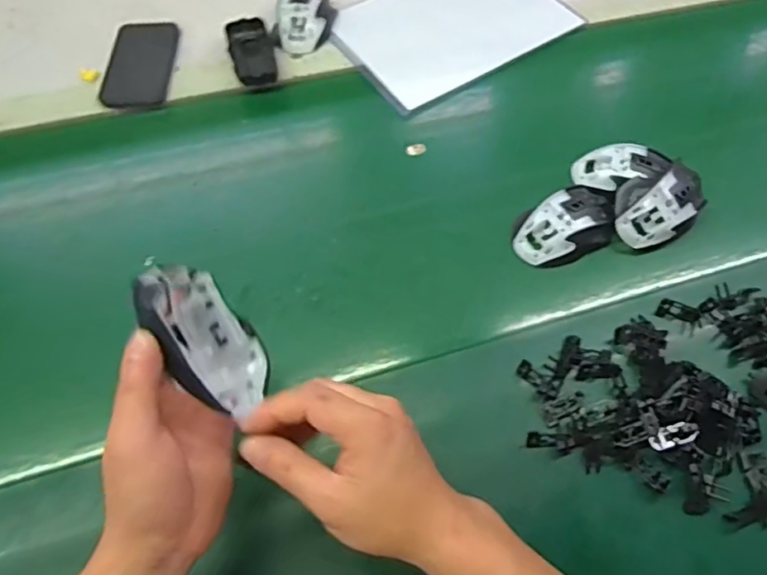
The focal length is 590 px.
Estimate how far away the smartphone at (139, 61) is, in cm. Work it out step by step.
Edge pixels: (139, 23), (139, 109)
Real span across the view: about 10.9 cm
Span in the image = 109 - 23 = 86 px
Depth = focal length * real span / span in the image = 590 * 10.9 / 86 = 74.8 cm
